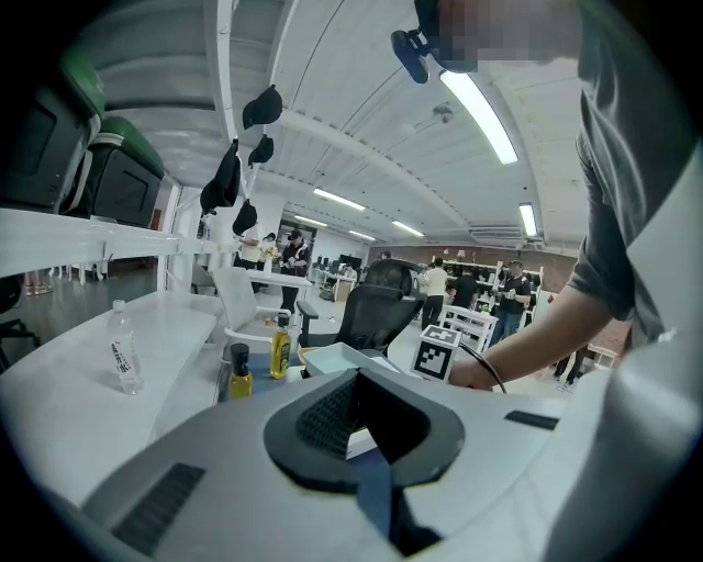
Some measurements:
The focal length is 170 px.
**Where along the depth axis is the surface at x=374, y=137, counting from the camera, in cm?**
182.8

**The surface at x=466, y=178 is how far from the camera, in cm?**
206.2

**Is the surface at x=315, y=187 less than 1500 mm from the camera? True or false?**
false

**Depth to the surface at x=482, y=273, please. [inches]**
127.9

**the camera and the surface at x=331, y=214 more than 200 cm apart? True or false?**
true

